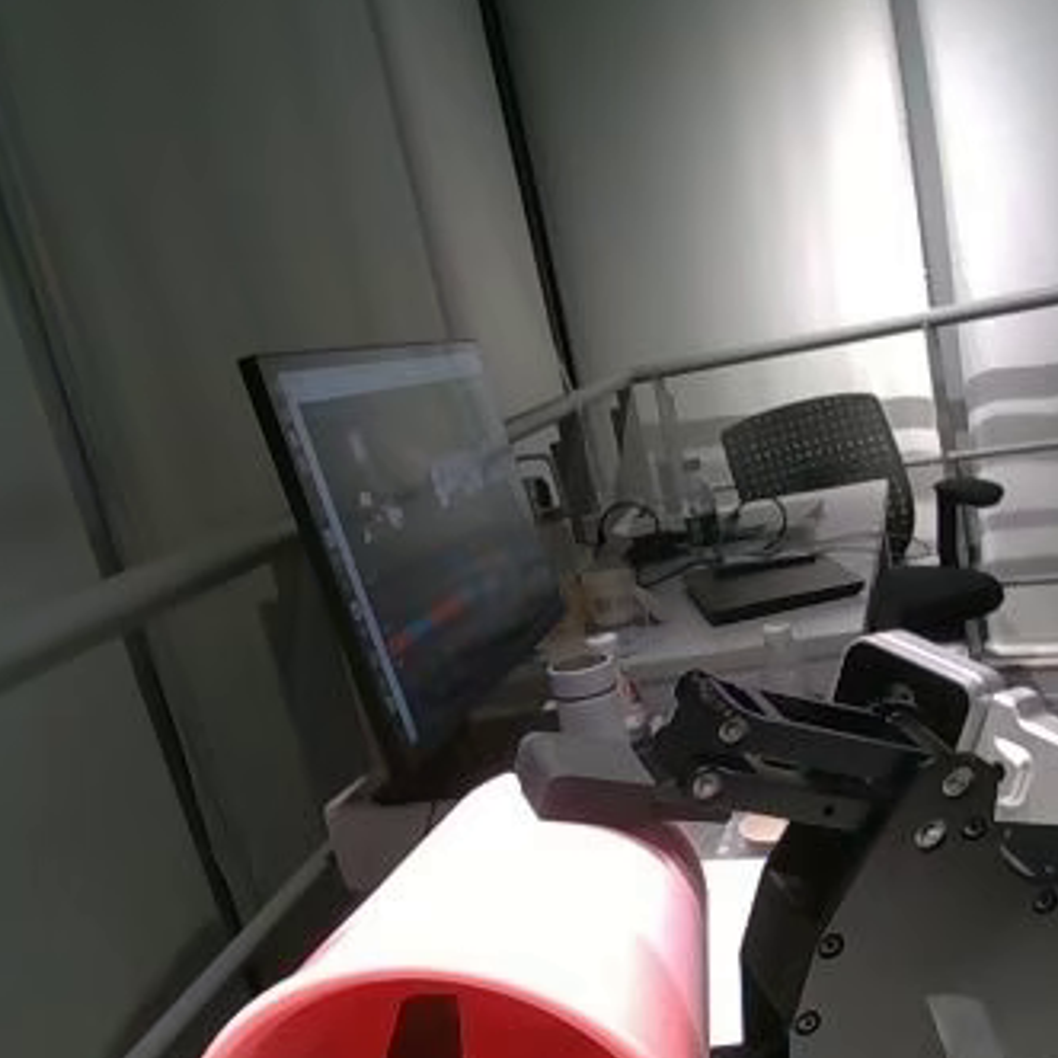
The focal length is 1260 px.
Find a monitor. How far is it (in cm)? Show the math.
Position in the image: (385, 439)
Edge pixels: (356, 354), (480, 697)
Size in the image = √((480 − 356)² + (697 − 354)²) = 365 px
True size ≈ 35.7 cm
Distance = focal length × true size / size in the image = 1260 × 35.7 / 365 = 123.2 cm
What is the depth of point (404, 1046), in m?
0.168
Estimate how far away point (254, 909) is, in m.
1.544
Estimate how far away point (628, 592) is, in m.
1.836
